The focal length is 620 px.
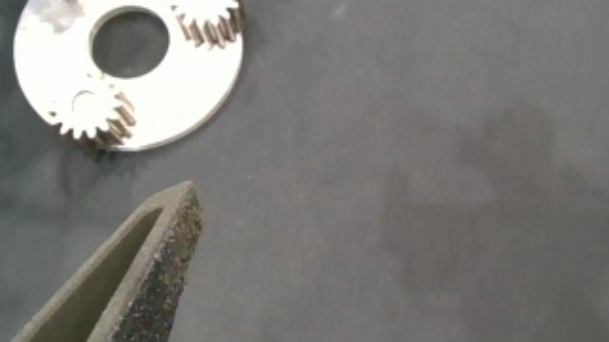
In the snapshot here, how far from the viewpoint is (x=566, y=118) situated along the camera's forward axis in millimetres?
377

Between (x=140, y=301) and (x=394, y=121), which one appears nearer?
(x=140, y=301)

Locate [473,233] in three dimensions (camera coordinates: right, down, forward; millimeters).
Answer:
(102, 38, 359)

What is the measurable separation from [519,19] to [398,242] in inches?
6.74

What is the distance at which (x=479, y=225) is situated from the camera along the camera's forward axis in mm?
360

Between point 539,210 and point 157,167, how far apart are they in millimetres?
233

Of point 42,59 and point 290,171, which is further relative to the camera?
point 42,59

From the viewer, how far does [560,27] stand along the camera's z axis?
39.7 cm

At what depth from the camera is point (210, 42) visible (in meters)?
0.401

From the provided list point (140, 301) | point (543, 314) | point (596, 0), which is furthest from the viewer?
point (596, 0)

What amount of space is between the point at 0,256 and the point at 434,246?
0.827ft

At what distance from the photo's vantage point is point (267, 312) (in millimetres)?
354

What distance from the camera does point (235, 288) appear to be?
359mm

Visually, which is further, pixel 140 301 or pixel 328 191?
pixel 328 191

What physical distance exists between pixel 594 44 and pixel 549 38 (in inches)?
1.20

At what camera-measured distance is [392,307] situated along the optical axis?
1.146 ft

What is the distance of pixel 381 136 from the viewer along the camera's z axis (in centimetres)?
38.2

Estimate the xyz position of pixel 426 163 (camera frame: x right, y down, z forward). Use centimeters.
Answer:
(7.6, -0.4, 37.5)

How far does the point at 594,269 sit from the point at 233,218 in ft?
0.718

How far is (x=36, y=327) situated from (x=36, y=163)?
32.8 centimetres

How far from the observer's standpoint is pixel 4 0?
42.7 centimetres

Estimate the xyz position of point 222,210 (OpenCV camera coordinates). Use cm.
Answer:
(-4.8, 2.4, 37.4)

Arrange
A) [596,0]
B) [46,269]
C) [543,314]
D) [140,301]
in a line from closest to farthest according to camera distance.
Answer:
1. [140,301]
2. [543,314]
3. [46,269]
4. [596,0]
